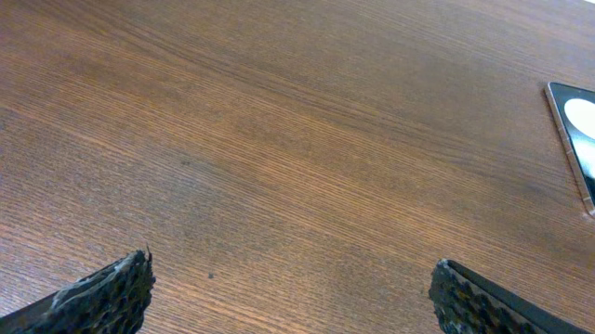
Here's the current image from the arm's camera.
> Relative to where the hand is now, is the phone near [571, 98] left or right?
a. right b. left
a.
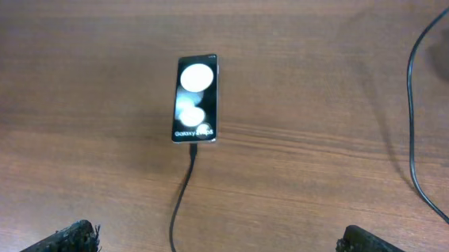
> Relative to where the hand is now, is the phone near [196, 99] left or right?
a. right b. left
b.
